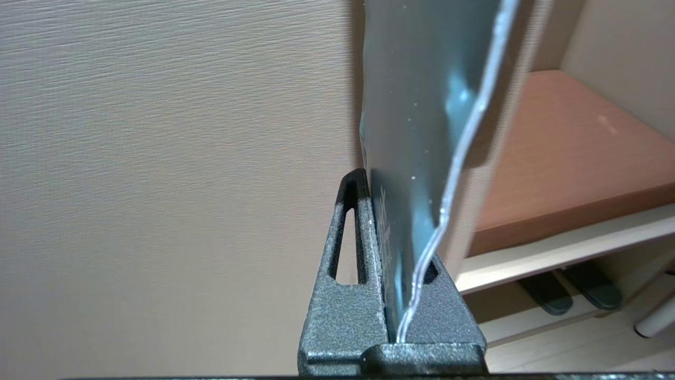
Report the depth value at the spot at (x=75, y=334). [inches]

9.4 in

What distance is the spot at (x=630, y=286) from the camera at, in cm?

88.4 cm

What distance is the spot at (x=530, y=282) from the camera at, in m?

0.951 m

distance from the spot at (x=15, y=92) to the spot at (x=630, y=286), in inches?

47.0 in

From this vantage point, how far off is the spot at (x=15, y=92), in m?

0.133 m

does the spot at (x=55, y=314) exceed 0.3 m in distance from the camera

No

